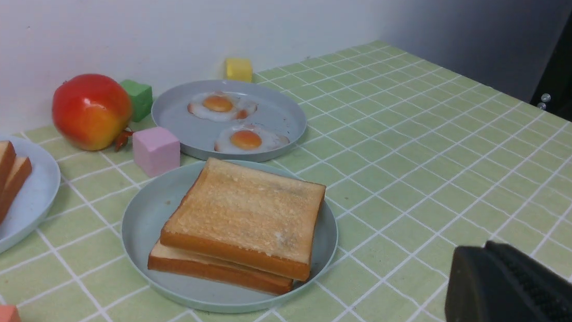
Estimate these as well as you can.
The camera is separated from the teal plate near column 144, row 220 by 16.5in.
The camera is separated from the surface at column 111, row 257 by 15.1in.
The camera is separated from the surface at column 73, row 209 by 16.8in.
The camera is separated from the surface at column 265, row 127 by 23.3in.
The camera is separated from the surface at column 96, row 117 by 18.5in.
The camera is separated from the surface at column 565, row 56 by 30.7in.
